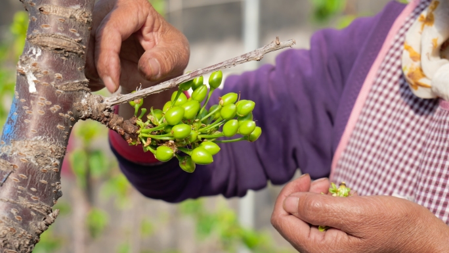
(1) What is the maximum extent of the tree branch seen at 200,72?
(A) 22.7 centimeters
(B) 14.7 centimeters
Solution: B
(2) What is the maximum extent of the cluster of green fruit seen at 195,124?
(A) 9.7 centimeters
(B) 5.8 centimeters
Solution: A
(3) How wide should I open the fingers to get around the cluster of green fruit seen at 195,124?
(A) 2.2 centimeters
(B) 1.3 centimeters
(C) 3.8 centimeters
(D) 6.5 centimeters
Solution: D
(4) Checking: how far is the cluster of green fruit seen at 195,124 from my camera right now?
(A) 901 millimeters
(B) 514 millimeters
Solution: B
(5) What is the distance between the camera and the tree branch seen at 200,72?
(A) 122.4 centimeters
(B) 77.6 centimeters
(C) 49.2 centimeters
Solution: C
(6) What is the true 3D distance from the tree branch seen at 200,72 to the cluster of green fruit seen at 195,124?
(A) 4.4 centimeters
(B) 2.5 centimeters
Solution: A
